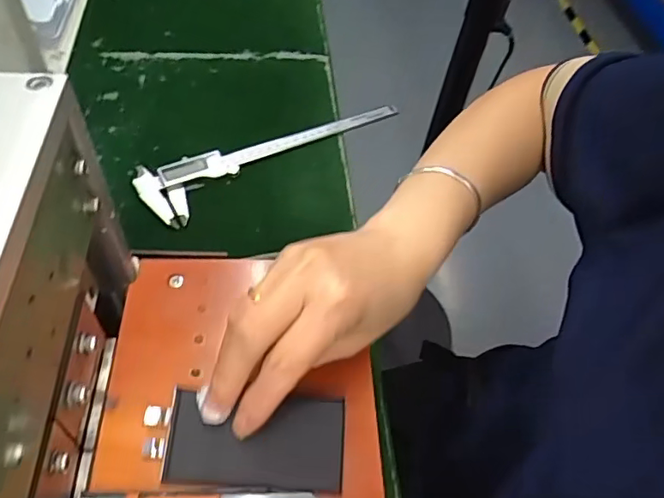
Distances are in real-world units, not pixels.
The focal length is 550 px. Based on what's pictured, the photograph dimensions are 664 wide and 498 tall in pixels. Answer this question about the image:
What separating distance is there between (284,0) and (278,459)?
0.686m

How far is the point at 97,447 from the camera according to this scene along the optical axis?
0.266 metres

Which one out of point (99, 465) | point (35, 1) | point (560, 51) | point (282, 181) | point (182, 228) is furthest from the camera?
point (560, 51)

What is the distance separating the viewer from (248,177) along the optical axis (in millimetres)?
535

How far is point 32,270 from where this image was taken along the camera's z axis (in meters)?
0.213

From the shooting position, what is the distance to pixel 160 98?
1.938ft

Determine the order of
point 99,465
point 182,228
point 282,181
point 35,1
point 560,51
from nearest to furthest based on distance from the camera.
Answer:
1. point 99,465
2. point 182,228
3. point 282,181
4. point 35,1
5. point 560,51

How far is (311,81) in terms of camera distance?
0.655 meters

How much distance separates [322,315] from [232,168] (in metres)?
0.309

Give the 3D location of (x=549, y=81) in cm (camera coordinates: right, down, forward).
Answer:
(15.2, -11.7, 38.6)

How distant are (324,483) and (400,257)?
121mm

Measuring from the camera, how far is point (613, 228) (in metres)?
0.323

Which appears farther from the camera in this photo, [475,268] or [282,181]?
[475,268]

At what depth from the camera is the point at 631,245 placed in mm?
304

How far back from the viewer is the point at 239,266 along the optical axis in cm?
33.6

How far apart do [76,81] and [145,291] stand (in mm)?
373

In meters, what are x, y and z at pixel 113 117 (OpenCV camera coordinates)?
(-0.227, -0.137, 0.573)

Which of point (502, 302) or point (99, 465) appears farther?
point (502, 302)

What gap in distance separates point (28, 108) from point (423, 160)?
24.2 cm

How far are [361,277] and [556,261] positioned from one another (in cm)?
41.2

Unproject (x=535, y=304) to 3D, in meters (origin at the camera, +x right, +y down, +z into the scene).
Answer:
(0.228, 0.062, 0.618)

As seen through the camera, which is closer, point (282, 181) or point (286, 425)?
point (286, 425)

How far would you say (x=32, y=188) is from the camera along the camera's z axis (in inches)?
8.42
